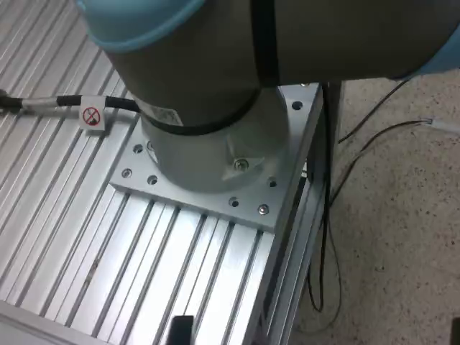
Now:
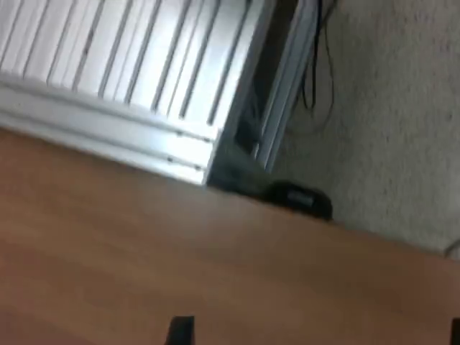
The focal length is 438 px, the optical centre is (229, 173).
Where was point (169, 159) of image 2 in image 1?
out of view
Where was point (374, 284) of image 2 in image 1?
out of view
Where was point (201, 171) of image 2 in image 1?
out of view
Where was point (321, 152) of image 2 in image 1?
out of view
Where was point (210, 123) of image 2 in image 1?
out of view
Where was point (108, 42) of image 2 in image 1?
[110, 279]
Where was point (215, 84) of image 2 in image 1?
[220, 332]
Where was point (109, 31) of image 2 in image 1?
[112, 267]
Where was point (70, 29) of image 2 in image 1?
[73, 263]
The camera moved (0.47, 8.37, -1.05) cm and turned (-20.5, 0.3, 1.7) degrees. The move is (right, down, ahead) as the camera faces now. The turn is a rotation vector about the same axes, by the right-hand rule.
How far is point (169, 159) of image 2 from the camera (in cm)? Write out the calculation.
Match in image 1: out of view, so can't triangulate
Estimated depth ≈ 44.2 cm
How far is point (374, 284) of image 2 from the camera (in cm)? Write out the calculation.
Match in image 1: out of view, so can't triangulate
Estimated depth ≈ 45.4 cm
